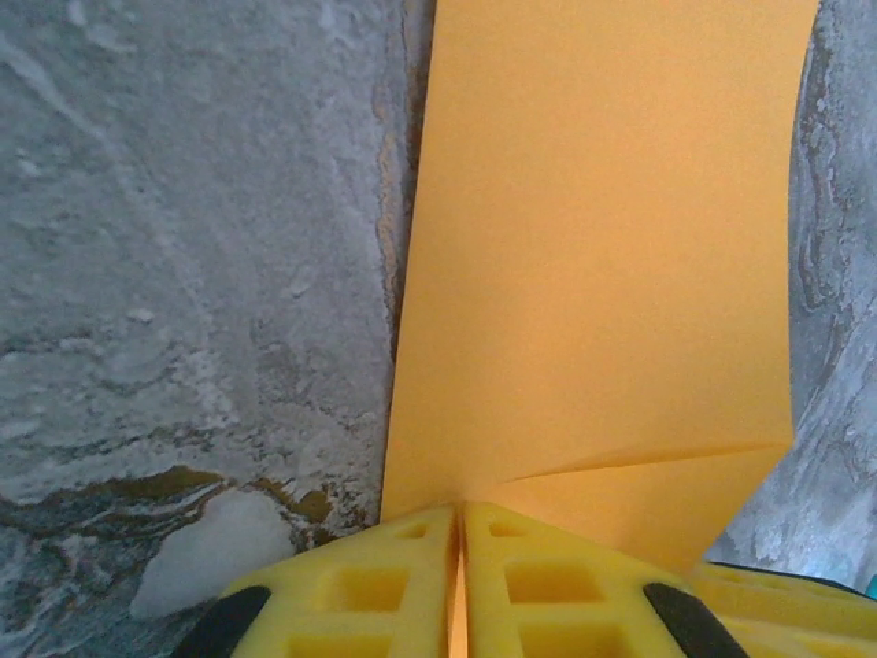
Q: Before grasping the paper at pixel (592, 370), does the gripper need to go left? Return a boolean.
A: False
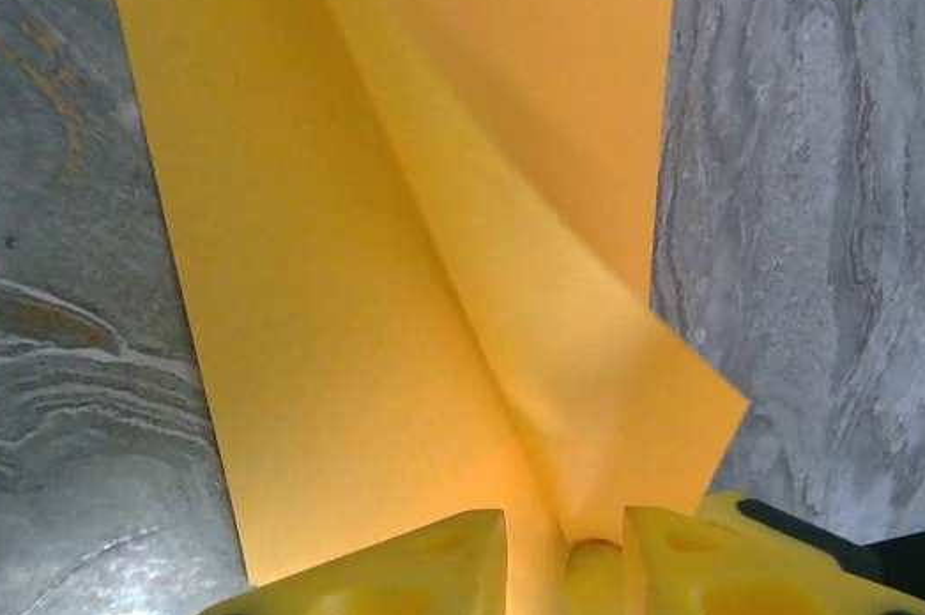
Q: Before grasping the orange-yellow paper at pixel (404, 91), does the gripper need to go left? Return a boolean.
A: True
